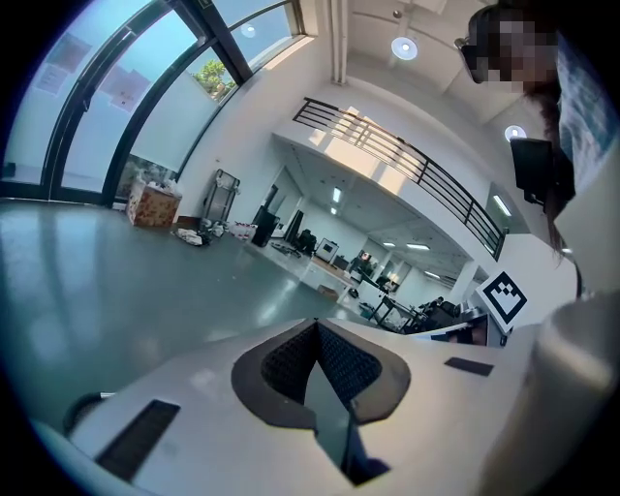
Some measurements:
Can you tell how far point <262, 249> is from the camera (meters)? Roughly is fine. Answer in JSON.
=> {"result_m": 4.2}
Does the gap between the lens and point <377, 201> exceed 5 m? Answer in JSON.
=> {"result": false}
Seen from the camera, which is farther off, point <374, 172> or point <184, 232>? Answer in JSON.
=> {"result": "point <374, 172>"}
